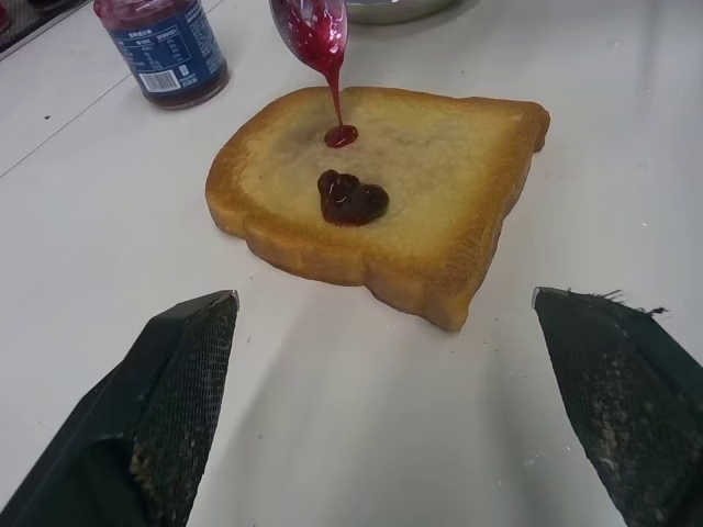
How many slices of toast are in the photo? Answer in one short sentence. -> There is one slice of toast.
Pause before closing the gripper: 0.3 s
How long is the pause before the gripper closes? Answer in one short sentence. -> The pause before the gripper closes is 0.3 s.
For this image, determine the depth of the jam at pixel (160, 44). [cm] No need to be exact. -> 24
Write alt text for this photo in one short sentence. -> Red jam drips from a spoon onto toast on a white surface, with two dark gripper jaws in front.
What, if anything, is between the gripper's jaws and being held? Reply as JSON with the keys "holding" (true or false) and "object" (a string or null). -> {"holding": false, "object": null}
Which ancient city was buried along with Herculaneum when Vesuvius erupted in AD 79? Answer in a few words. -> Pompeii
